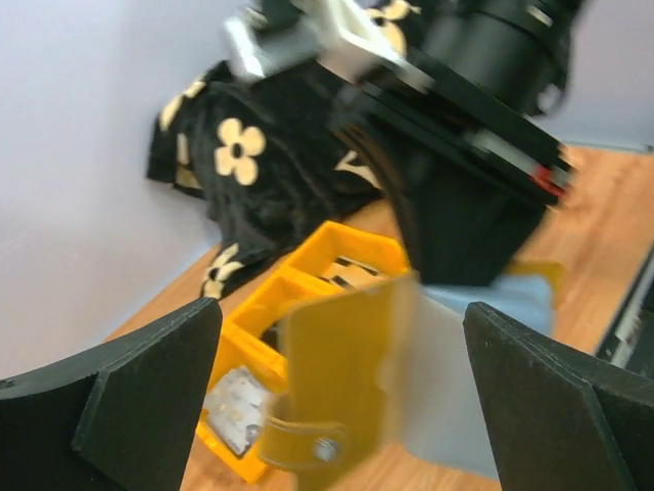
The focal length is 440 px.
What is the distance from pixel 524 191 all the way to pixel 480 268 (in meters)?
0.040

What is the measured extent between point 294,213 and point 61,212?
0.387 metres

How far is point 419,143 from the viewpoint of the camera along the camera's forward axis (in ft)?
0.592

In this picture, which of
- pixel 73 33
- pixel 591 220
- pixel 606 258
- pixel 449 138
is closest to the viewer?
pixel 449 138

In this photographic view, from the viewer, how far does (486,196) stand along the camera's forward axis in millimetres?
195

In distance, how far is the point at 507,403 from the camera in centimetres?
10.9

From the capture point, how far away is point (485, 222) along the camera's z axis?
0.198 metres

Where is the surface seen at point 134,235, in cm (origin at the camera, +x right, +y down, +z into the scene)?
(-36.0, -1.8, 83.2)

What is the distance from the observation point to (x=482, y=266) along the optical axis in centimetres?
20.6

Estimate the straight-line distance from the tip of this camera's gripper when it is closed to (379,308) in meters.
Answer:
0.052

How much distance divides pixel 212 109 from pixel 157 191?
195mm

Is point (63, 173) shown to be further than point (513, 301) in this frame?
Yes

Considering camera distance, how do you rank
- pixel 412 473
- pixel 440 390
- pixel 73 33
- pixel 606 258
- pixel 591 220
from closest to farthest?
pixel 440 390
pixel 412 473
pixel 606 258
pixel 591 220
pixel 73 33

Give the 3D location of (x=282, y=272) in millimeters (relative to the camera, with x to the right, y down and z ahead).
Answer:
(-67, 41, 675)

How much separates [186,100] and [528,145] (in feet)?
2.336

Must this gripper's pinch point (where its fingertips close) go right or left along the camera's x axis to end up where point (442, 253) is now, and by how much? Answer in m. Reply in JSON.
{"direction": "right", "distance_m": 0.051}

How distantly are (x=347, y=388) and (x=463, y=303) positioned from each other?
0.209 feet

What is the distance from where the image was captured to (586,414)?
0.073 m

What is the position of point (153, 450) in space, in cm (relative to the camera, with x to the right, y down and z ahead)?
(-4.1, 4.9, 10.4)

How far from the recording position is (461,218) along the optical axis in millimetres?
198

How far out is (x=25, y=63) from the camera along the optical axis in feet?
2.166

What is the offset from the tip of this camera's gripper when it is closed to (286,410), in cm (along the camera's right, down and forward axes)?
(-1.9, 4.6, 2.8)

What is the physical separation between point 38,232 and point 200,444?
43.6cm

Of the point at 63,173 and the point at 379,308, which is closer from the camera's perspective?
the point at 379,308

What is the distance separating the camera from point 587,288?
568mm

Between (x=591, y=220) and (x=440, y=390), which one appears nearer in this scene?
(x=440, y=390)

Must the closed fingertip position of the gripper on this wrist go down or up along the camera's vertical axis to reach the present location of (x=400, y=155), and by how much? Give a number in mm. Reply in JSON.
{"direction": "up", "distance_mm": 57}
